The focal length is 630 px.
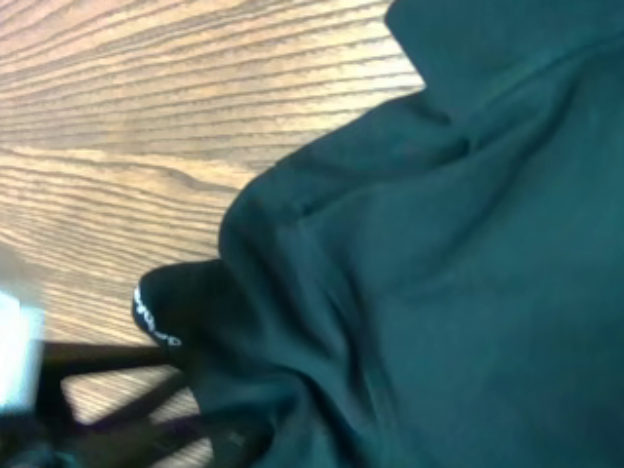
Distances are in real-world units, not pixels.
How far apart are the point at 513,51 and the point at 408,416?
156mm

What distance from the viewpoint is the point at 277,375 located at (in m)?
0.29

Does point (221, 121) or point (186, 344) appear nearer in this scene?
point (186, 344)

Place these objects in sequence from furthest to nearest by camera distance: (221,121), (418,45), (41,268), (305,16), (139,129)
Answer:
1. (41,268)
2. (139,129)
3. (221,121)
4. (305,16)
5. (418,45)

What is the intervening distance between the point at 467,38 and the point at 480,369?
0.13m

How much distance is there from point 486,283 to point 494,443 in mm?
66

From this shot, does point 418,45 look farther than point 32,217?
No

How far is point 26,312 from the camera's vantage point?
0.645ft

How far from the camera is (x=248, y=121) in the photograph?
0.32 meters

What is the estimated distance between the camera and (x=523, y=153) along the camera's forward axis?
0.796 feet

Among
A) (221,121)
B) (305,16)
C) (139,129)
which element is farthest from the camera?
(139,129)

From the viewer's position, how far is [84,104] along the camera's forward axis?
38.1 cm

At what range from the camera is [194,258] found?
0.34m

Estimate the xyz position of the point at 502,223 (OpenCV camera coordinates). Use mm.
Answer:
(76, -4, 249)

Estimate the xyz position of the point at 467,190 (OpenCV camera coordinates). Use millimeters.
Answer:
(62, -17, 251)

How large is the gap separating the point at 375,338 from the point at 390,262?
3.5 centimetres

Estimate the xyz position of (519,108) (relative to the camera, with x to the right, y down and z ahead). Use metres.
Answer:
(0.081, -0.049, 0.243)

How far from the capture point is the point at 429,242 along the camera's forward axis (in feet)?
0.85

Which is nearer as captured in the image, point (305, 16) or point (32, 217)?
point (305, 16)

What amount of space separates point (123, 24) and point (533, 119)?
0.24 m

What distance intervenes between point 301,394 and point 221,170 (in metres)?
0.12

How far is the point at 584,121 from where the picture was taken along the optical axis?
233 mm

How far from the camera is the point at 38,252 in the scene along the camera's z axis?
40.5 centimetres
